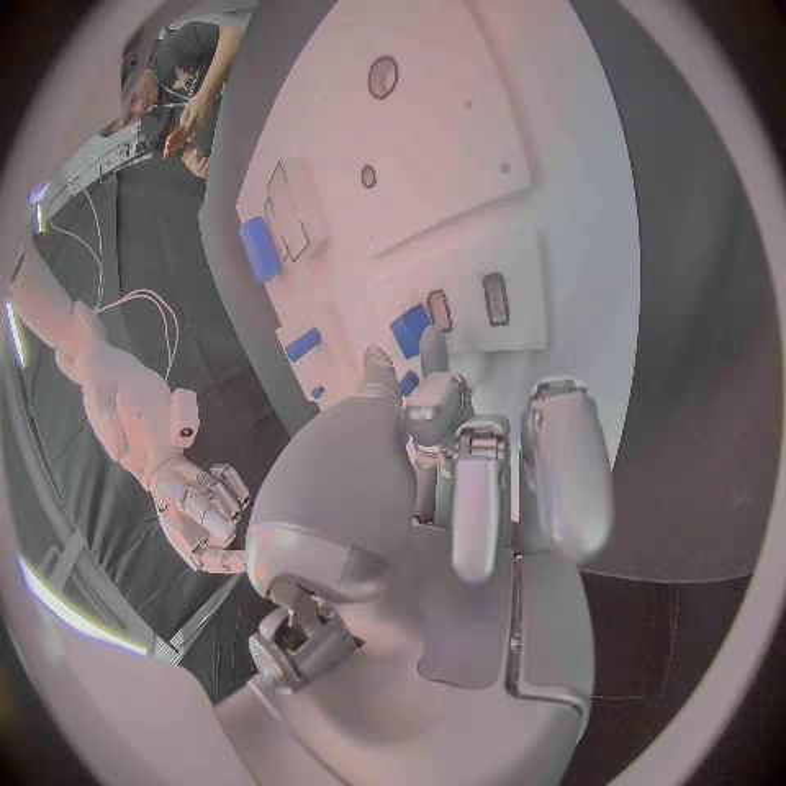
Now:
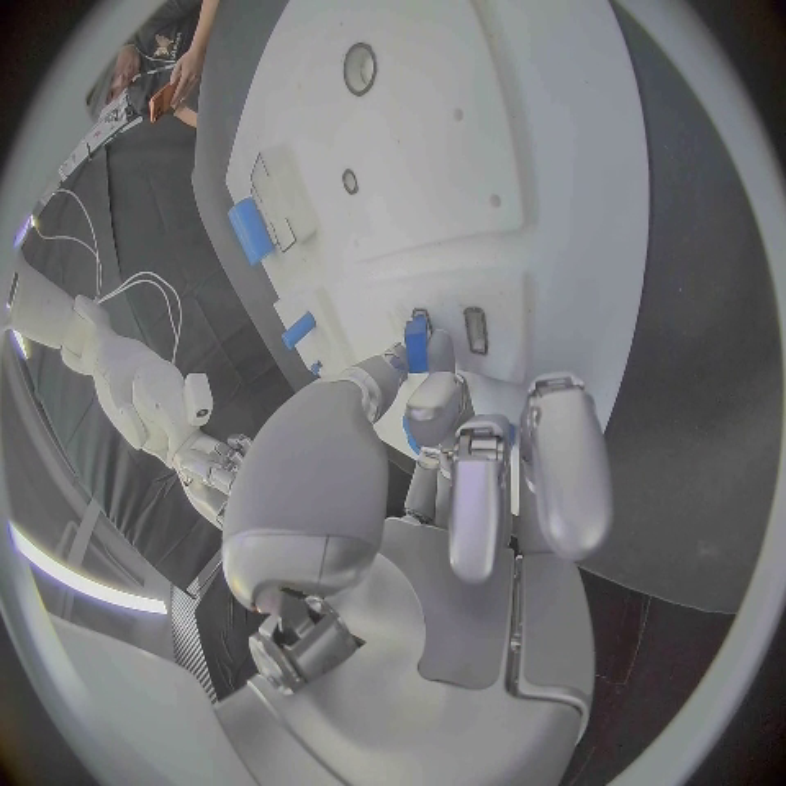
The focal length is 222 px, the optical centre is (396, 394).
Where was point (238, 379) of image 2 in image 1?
[233, 424]
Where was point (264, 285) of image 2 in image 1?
[266, 316]
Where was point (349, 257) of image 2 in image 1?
[361, 257]
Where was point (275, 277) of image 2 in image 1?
[280, 300]
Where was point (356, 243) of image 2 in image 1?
[370, 236]
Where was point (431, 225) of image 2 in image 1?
[448, 201]
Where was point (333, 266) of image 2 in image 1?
[343, 271]
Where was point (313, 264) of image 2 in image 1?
[322, 275]
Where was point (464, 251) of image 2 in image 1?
[478, 225]
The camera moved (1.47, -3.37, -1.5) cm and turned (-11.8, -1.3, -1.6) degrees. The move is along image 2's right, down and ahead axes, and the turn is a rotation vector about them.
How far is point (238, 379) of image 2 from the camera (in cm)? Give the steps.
In image 1: (233, 424)
Lens distortion: too large to triangulate
Depth by eye ≈ 95.7 cm
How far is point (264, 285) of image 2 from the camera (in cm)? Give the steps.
In image 1: (266, 316)
Lens distortion: too large to triangulate
Depth by eye ≈ 34.7 cm
